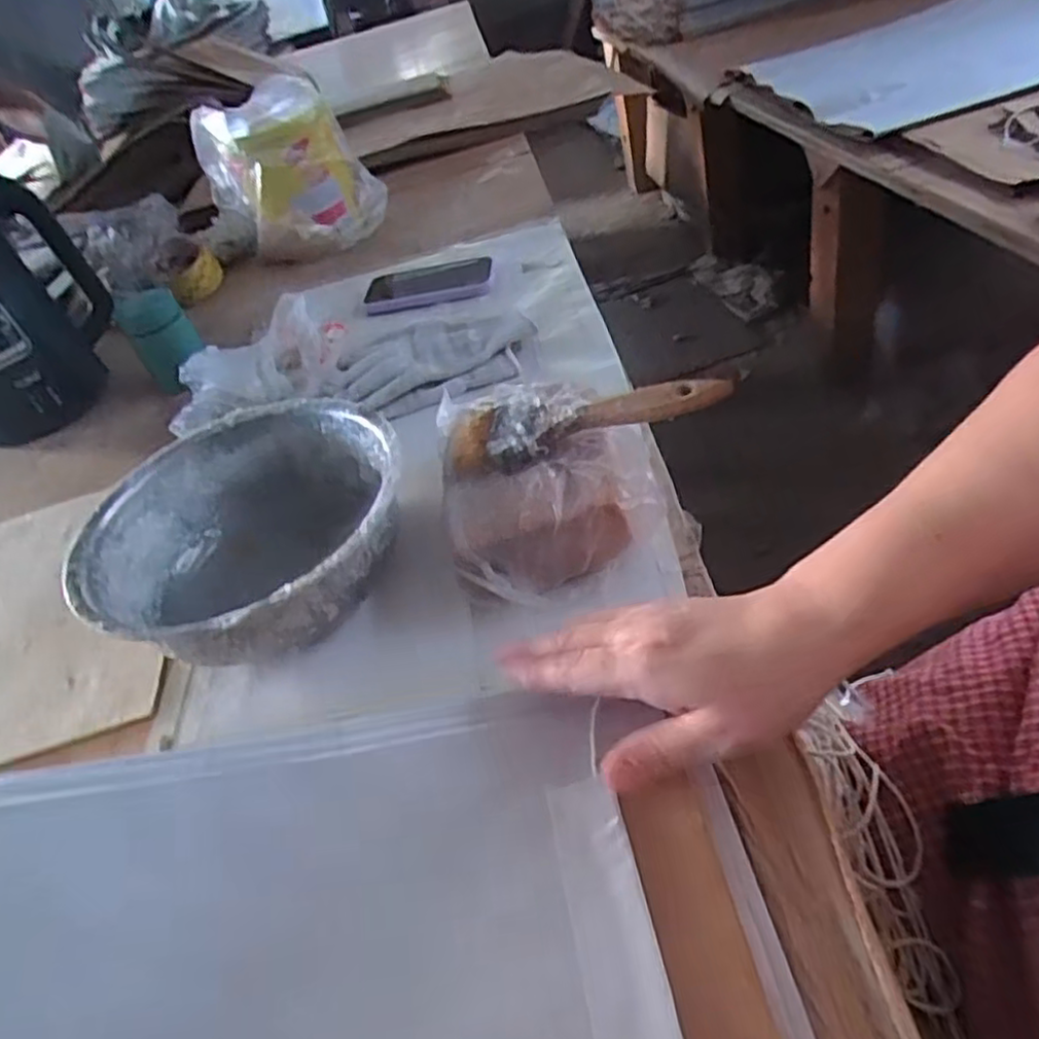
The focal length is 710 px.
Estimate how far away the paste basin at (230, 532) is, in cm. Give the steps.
Endpoints: (76, 534), (394, 534)
Physical span ≈ 21.9 cm
Span in pixels = 394 − 76 = 318 px
Depth = focal length × physical span / span in pixels = 710 × 21.9 / 318 = 48.9 cm
